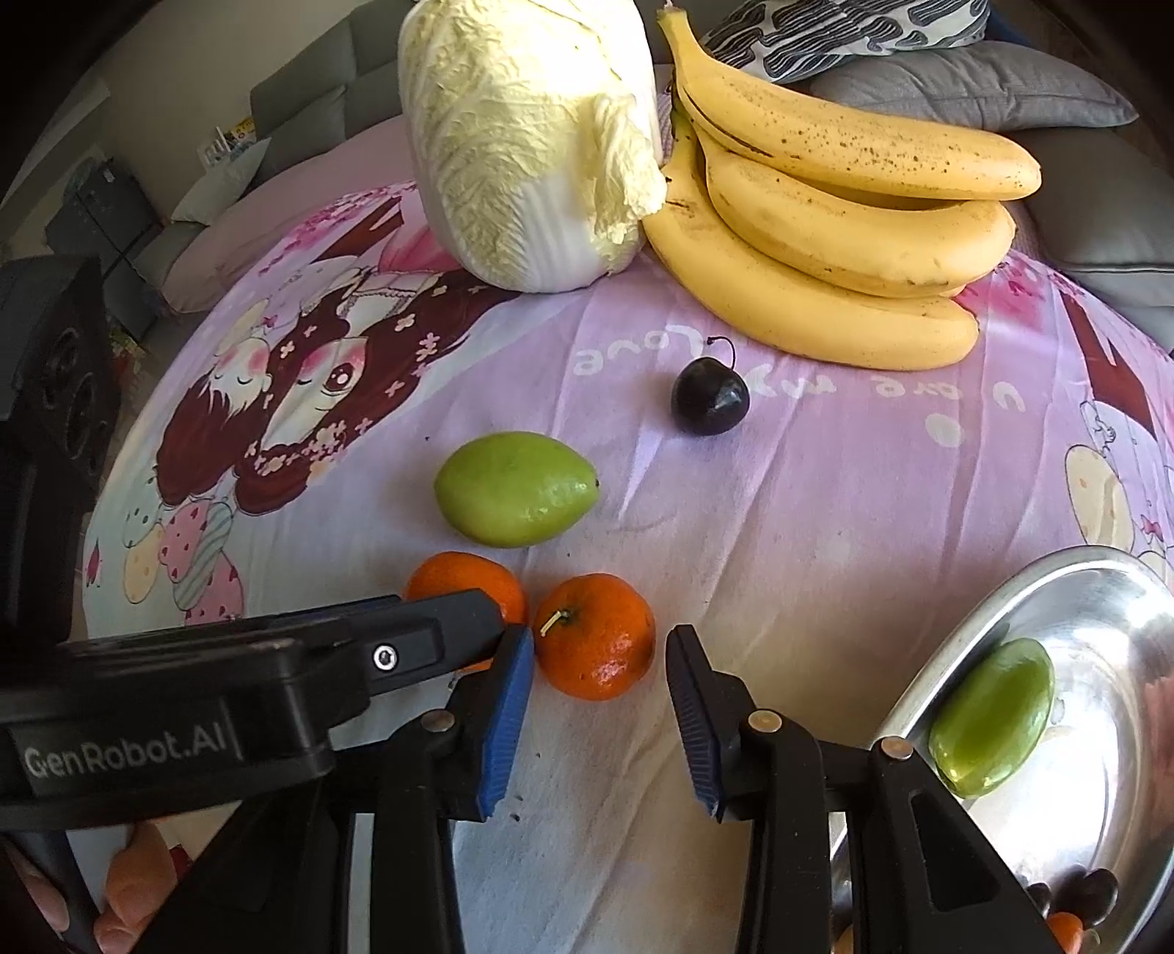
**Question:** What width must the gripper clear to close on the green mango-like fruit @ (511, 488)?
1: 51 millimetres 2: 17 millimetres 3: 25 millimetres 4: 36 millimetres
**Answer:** 1

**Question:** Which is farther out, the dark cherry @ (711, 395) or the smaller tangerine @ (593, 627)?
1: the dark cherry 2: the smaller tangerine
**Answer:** 1

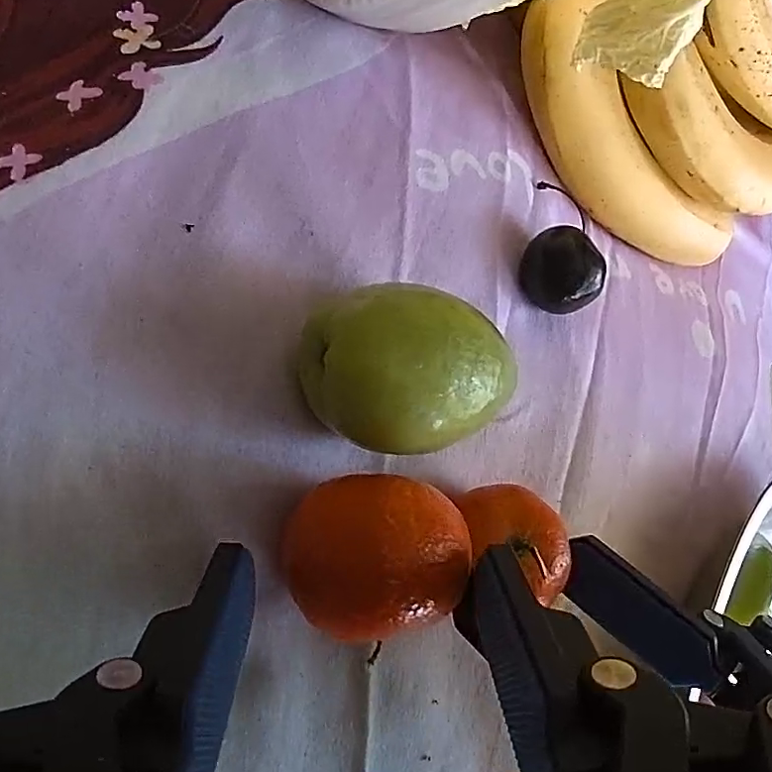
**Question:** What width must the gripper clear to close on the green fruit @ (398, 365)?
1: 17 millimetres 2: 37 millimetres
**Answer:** 2

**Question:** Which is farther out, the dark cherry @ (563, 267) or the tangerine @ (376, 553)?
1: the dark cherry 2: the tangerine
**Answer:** 1

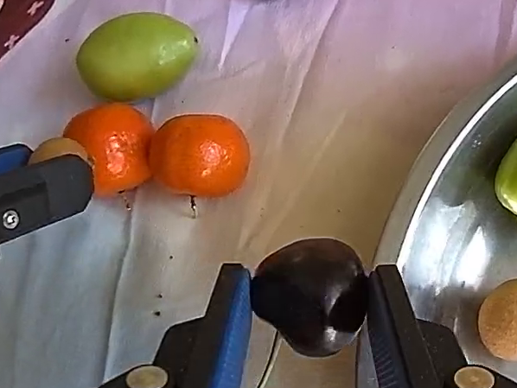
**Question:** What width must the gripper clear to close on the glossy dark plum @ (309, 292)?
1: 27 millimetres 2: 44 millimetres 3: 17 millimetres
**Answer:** 1

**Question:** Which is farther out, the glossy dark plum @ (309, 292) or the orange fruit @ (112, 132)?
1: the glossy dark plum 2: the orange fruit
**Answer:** 2

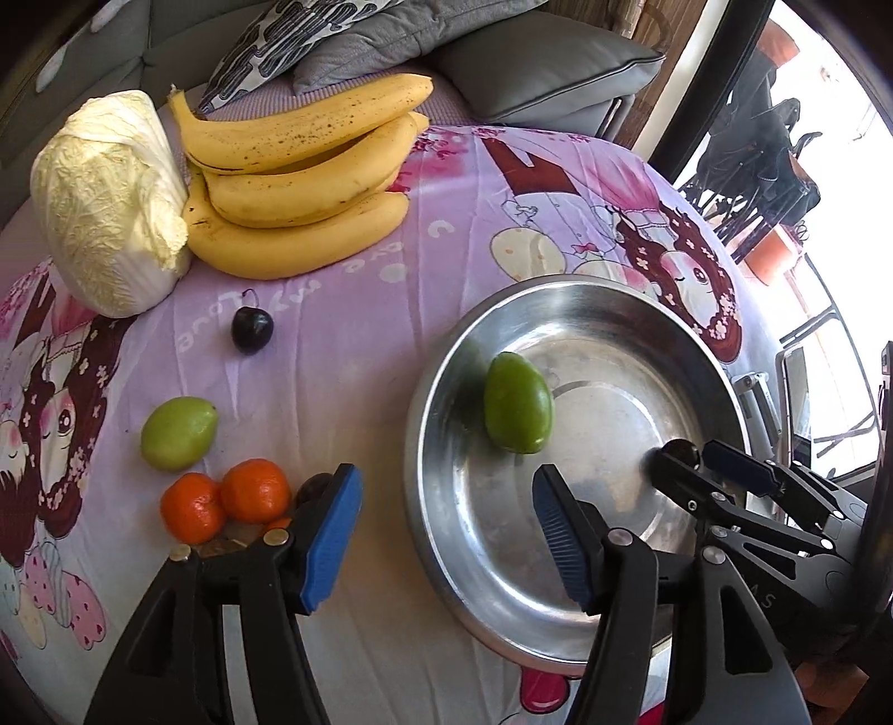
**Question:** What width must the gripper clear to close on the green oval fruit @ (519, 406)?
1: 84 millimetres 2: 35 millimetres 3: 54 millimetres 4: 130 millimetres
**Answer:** 2

